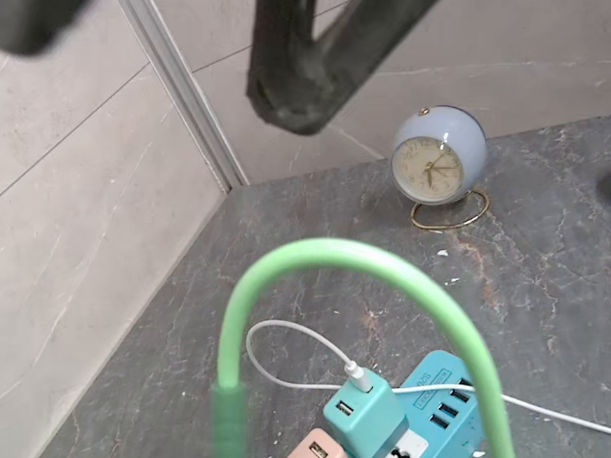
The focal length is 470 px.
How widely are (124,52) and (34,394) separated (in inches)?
19.32

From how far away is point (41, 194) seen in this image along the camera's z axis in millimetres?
574

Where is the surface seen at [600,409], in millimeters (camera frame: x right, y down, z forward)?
(178, 106, 317)

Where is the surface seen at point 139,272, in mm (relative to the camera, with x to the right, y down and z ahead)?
(-256, 62, 687)

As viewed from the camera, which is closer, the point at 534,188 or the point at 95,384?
the point at 534,188

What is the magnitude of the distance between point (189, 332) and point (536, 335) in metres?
0.36

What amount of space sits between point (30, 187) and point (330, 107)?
60.2 cm

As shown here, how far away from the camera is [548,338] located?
14.50 inches

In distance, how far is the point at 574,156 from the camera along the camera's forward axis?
1.691ft

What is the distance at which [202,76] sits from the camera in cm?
76.5

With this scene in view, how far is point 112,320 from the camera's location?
2.086 feet

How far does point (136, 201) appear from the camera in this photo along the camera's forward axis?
0.70 m

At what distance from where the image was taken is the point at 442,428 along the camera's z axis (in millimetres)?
313

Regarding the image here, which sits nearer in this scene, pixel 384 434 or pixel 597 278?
pixel 384 434

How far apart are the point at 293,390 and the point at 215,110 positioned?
1.696ft

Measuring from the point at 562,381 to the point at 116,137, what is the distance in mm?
616

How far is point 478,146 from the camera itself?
19.03 inches

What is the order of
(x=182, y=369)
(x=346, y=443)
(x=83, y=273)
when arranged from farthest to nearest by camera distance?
1. (x=83, y=273)
2. (x=182, y=369)
3. (x=346, y=443)

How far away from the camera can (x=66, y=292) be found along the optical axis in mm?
583

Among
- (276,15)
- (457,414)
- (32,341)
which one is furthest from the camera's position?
(32,341)

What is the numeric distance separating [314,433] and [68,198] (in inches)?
19.14

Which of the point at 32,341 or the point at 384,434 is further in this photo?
the point at 32,341

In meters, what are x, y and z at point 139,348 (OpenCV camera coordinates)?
(-0.213, 0.142, 0.566)
